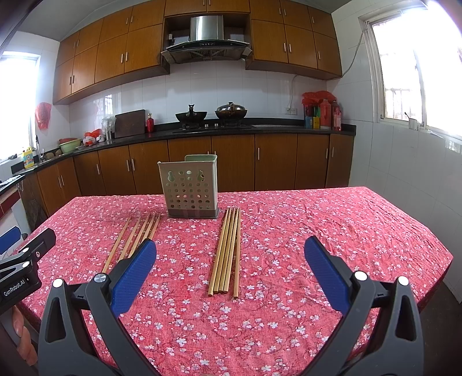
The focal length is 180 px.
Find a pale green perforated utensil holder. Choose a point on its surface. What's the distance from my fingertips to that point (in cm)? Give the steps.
Where the fingertips would meet: pixel (232, 237), depth ~ 12.9 cm
Pale green perforated utensil holder: pixel (191, 188), depth ~ 38.8 cm
Ahead = object depth - fingertip depth = 38.8 - 12.9 = 25.9 cm
Right of the fingertips ~ -8.9 cm
Down from the fingertips ~ -3.6 cm
Straight-line distance = sqrt(ahead**2 + right**2 + down**2) = sqrt(25.9**2 + (-8.9)**2 + (-3.6)**2) = 27.6 cm
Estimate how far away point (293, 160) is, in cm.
156.6
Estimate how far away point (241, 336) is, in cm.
15.6
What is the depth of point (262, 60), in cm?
137.1
